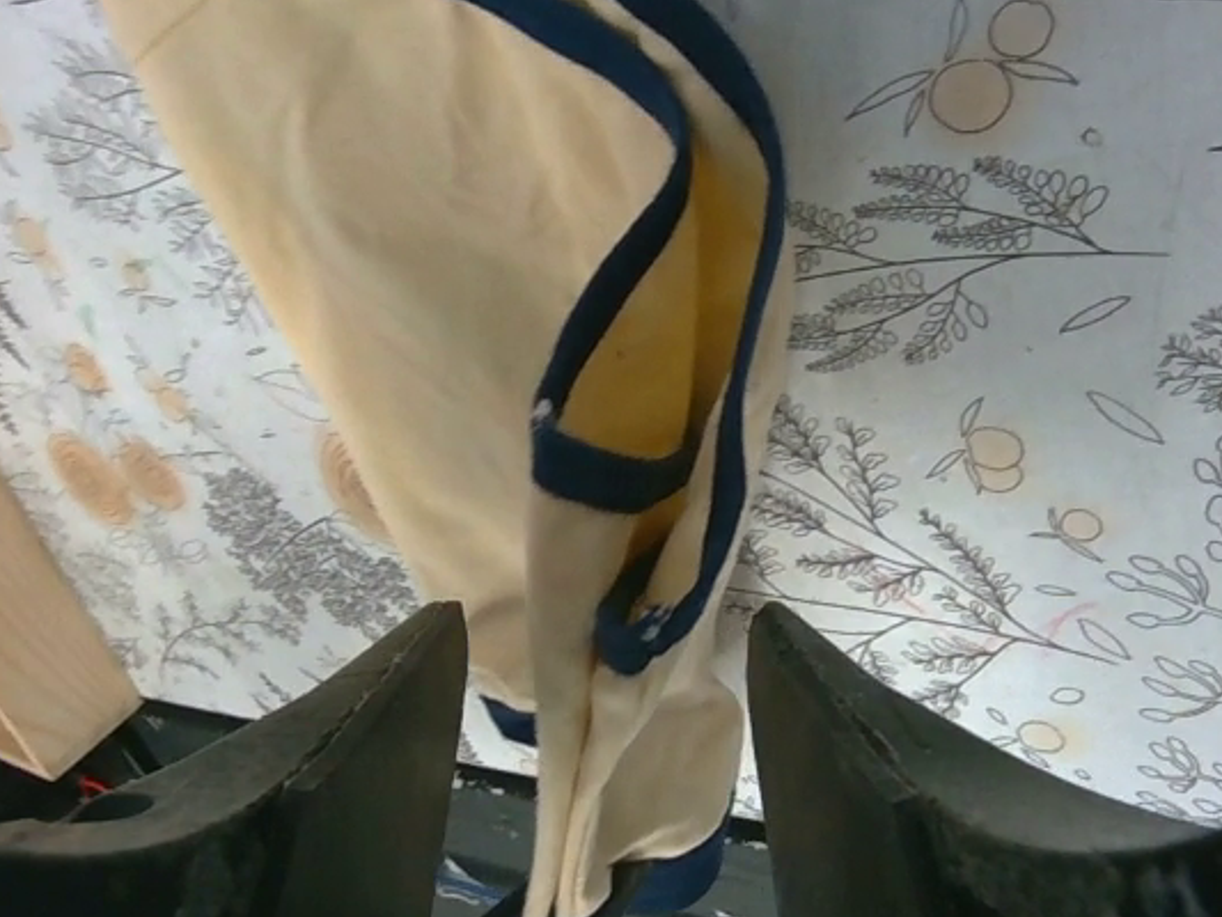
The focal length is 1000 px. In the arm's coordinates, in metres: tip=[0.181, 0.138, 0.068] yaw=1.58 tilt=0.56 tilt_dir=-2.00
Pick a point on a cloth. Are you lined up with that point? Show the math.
Cloth: at (466, 122)
Where the gripper would land: (602, 617)
Offset right in the image: about -0.060 m
Offset up in the image: about 0.051 m
Image right, in the arm's axes = (cos(yaw), sin(yaw)) = (cos(1.58), sin(1.58)) = (-0.009, 1.000)
Image up, in the arm's axes = (-sin(yaw), cos(yaw)) = (-1.000, -0.009)
Move = offset right * image right + offset up * image up = -0.060 * (-0.009, 1.000) + 0.051 * (-1.000, -0.009) = (-0.050, -0.060) m
New position = tip + move = (0.181, 0.138) + (-0.050, -0.060) = (0.131, 0.078) m
Distance to move = sqrt((-0.050)^2 + (-0.060)^2) = 0.078 m
Lined up (within 0.02 m)? 0.078 >= 0.02, so no
